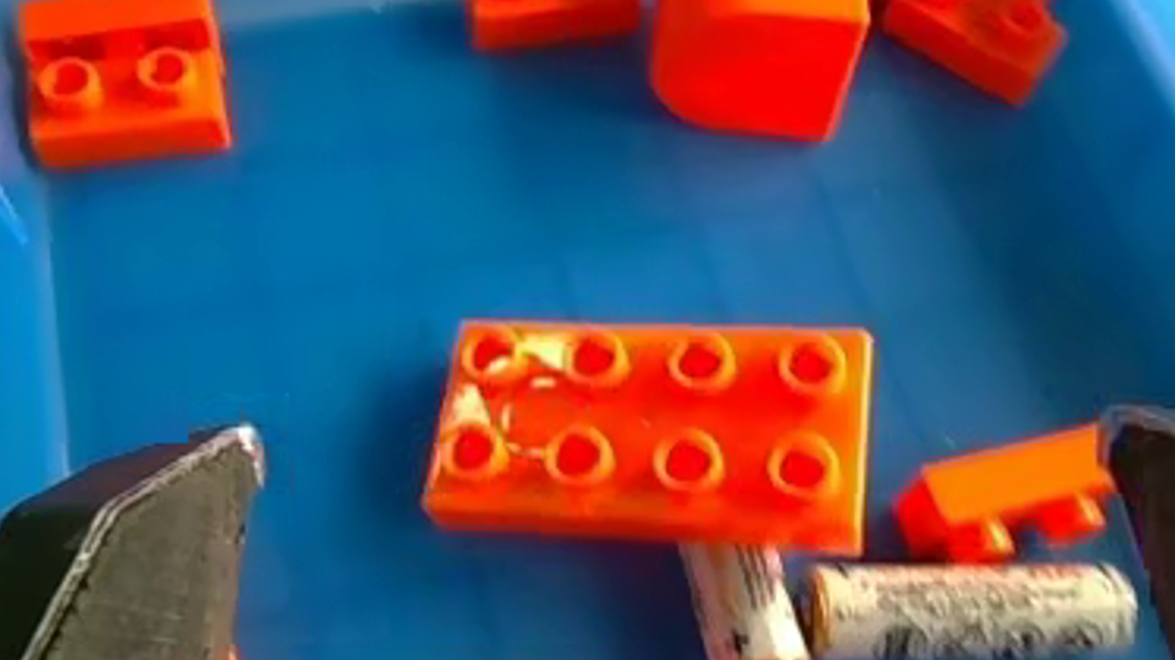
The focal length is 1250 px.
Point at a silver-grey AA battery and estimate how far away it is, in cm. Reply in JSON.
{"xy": [874, 614], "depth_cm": 17.6}
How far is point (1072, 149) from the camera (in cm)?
23.3
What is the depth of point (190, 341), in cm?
20.1
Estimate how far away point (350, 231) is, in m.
0.21
